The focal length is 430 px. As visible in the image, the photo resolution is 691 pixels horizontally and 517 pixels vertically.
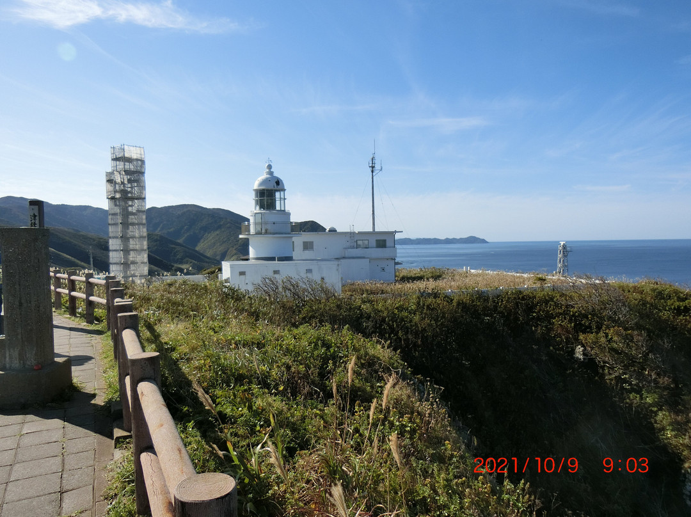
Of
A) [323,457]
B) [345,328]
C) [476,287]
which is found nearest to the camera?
[323,457]

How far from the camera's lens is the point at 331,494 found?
9.28ft

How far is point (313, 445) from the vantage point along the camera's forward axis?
3.44 metres

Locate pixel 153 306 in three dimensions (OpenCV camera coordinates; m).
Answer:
(-3.39, 0.86, 7.58)

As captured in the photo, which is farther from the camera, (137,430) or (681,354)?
(681,354)

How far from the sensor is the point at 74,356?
19.3 ft

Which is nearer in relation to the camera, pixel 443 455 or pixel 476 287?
pixel 443 455

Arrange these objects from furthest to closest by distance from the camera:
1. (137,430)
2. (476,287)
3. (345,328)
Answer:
(476,287)
(345,328)
(137,430)

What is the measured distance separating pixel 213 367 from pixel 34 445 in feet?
5.03

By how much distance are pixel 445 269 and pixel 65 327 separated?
23.8 metres

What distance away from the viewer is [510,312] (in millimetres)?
11961

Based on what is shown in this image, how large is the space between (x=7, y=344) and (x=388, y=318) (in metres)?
7.67

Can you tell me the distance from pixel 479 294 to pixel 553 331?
214cm

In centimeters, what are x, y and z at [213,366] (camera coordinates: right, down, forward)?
(-135, 111, 439)

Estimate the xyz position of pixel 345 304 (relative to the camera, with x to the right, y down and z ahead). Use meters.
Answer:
(-0.01, 1.12, 10.34)

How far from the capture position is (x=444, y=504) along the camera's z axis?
10.1 ft

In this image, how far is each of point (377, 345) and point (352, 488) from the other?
4337 millimetres

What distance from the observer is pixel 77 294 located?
8.13 m

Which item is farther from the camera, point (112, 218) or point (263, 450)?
point (112, 218)

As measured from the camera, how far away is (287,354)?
17.0 ft

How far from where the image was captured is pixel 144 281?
12984 millimetres

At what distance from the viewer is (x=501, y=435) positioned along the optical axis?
8.11 m

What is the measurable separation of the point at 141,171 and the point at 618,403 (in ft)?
160
